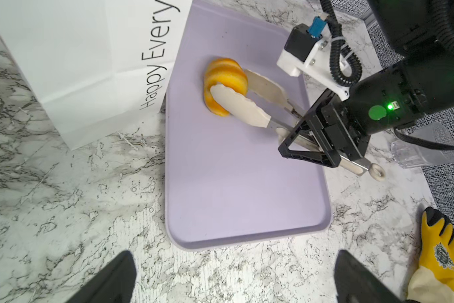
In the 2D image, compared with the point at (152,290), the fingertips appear higher.
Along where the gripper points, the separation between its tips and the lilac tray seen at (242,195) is 19 cm.
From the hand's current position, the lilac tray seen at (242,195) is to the right.
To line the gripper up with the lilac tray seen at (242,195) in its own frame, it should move 2 cm right and 13 cm down.
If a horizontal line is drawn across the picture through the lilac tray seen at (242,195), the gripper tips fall below it.
